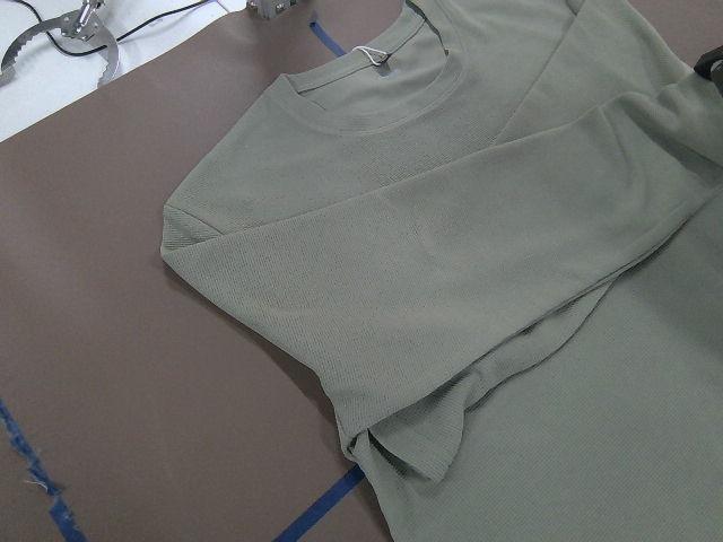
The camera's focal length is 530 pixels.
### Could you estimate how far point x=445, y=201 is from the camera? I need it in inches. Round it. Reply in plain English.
Relative to the camera, point x=445, y=201 sits at a depth of 17 inches.

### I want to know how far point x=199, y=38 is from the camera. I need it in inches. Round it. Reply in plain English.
The depth of point x=199, y=38 is 20 inches.

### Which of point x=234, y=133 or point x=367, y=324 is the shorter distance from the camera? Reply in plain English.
Between point x=234, y=133 and point x=367, y=324, the one closer to the camera is point x=367, y=324.

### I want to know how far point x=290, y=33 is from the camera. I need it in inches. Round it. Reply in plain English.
The image puts point x=290, y=33 at a depth of 20 inches.

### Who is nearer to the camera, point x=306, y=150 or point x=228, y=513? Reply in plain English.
Of point x=306, y=150 and point x=228, y=513, the shallower in depth is point x=228, y=513.

